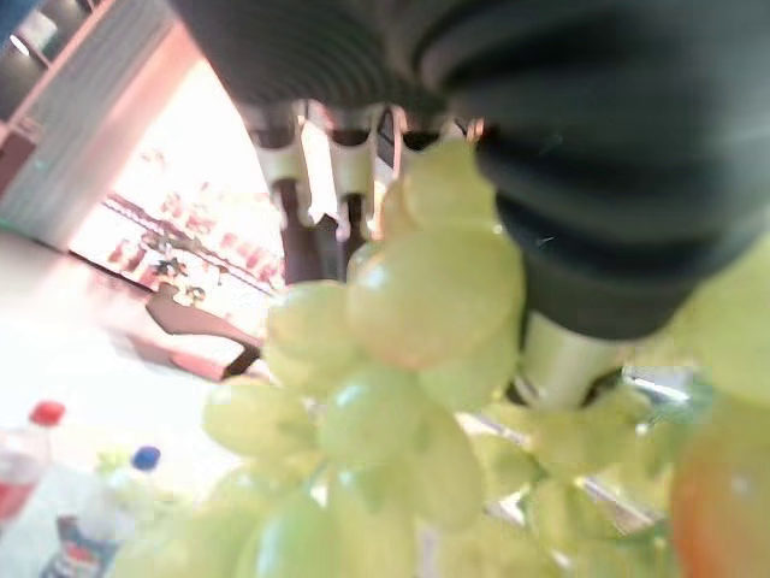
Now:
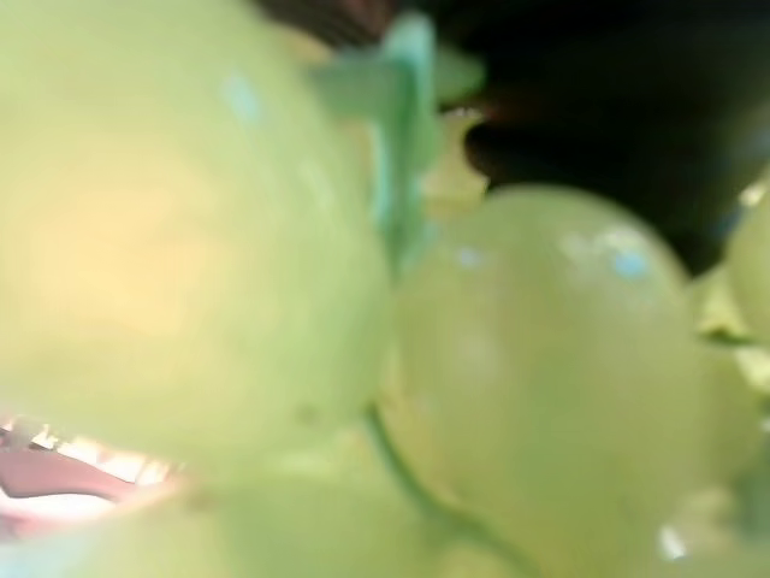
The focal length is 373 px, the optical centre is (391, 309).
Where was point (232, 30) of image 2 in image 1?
out of view
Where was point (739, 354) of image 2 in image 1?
out of view
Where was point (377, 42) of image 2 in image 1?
out of view
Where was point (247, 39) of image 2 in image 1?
out of view
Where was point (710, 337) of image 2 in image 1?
out of view
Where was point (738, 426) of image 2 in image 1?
out of view
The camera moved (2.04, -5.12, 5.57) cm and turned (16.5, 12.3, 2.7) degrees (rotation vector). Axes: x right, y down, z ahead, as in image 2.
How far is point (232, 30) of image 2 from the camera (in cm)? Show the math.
In image 1: out of view, so can't triangulate
Estimated depth ~ 4.8 cm
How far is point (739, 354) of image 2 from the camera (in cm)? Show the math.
In image 1: out of view, so can't triangulate
Estimated depth ~ 4.8 cm
